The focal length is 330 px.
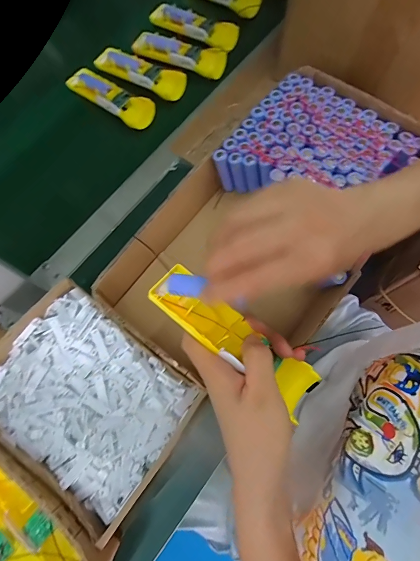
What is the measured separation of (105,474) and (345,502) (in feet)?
0.726

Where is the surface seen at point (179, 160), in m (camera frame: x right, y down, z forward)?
(-0.047, -0.182, 0.496)

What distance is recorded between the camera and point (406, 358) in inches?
9.59

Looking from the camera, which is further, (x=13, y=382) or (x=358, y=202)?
(x=13, y=382)

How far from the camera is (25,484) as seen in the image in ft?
0.956

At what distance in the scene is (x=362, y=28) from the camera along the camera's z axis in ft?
1.346

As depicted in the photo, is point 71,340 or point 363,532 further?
point 71,340

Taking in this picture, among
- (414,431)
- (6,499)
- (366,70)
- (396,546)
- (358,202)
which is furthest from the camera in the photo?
(366,70)

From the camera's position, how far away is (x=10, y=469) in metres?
0.297

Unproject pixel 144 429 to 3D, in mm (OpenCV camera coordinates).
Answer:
(-67, 152, 335)

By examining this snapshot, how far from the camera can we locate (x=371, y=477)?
0.212 meters

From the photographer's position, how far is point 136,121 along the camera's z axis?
0.509 metres

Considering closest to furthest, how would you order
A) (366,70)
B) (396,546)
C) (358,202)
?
1. (396,546)
2. (358,202)
3. (366,70)

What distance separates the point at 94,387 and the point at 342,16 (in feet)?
1.795

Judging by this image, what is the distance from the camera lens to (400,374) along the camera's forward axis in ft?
0.772

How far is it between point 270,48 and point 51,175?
0.435 m

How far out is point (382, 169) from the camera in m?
0.397

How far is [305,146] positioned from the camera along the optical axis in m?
0.413

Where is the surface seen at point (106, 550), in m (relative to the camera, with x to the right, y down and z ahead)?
(-0.095, 0.249, 0.301)

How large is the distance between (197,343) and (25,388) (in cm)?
21.5

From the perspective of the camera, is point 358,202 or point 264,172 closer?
point 358,202

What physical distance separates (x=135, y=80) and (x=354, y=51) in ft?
1.078

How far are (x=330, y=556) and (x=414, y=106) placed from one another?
54.1cm
